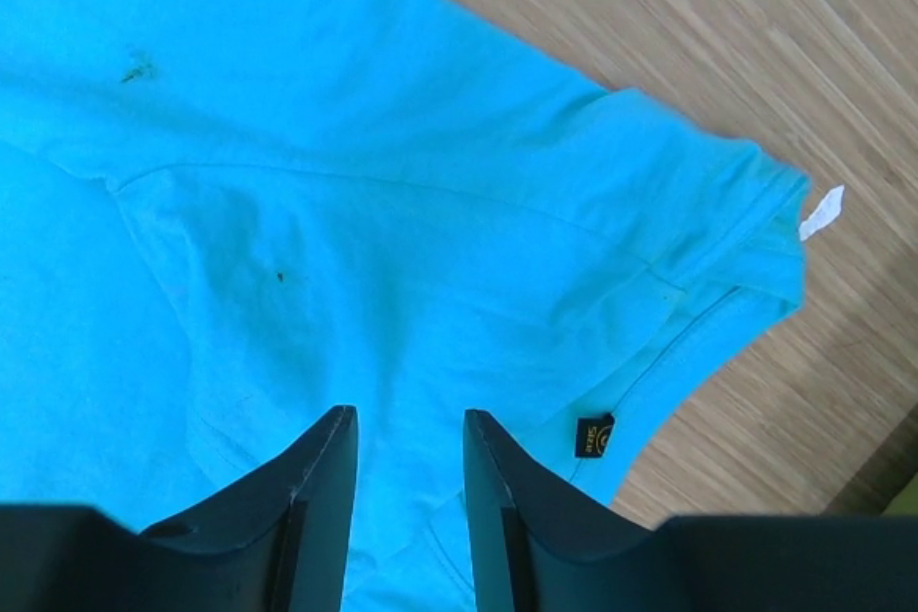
<question>Are both of these false from the camera's view: 'the white tag at <823, 209> is left of the gripper' and 'the gripper is right of the white tag at <823, 209>'?
A. no
B. yes</question>
<answer>B.</answer>
<question>From the camera's view, does putting your hand on the left side of the white tag at <823, 209> and pushing move the white tag at <823, 209> toward the black size label at <592, 435>?
A. no
B. yes</question>
<answer>A.</answer>
<question>Want the shirt at <308, 159> closer to the image centre? Push it from which side, left or right?
A. right
B. left</question>
<answer>B.</answer>
<question>Reading the picture as a north-up map, is the black size label at <592, 435> further north than the white tag at <823, 209>?
A. no
B. yes</question>
<answer>A.</answer>
<question>In a y-up frame laid over the photo, is the y component of the offset vector from the black size label at <592, 435> toward the white tag at <823, 209> positive or negative?
A. negative
B. positive</question>
<answer>B.</answer>
